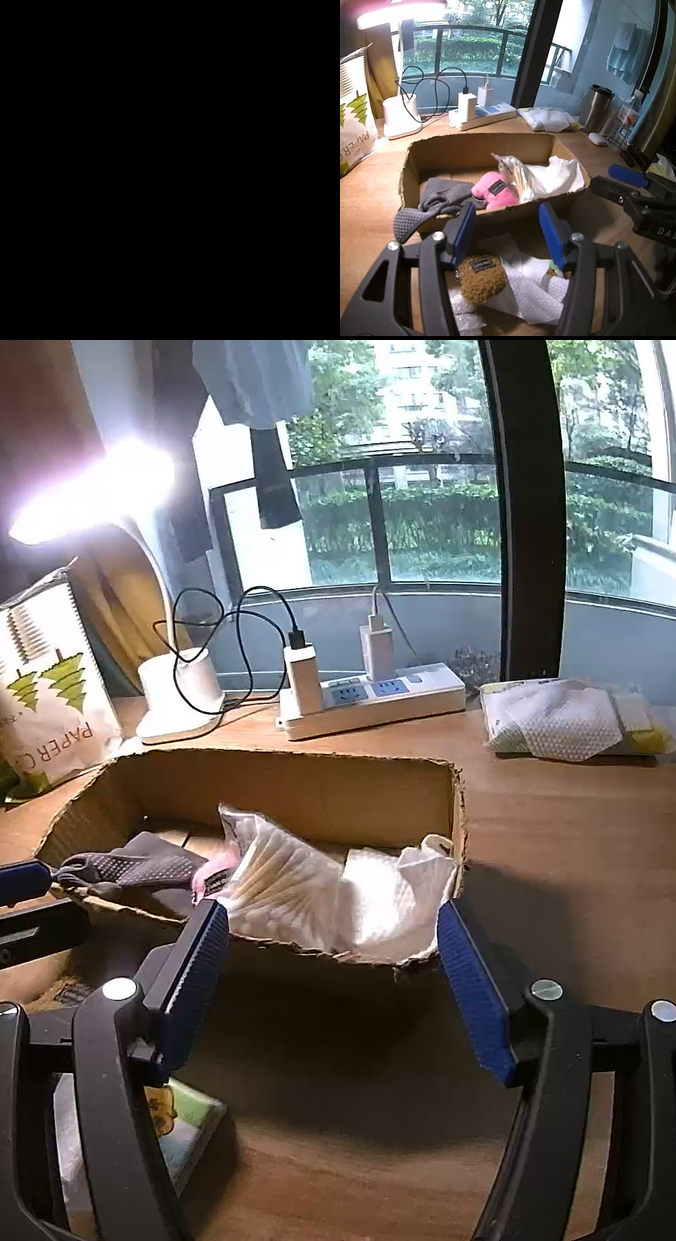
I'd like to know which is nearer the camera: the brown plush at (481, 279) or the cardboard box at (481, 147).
the brown plush
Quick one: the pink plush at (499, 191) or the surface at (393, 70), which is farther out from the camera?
the surface at (393, 70)
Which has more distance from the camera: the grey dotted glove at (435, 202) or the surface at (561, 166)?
the surface at (561, 166)
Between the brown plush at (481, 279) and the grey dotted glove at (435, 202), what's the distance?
0.096 meters
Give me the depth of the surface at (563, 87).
1.957 meters
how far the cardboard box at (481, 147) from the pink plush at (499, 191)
0.086 meters
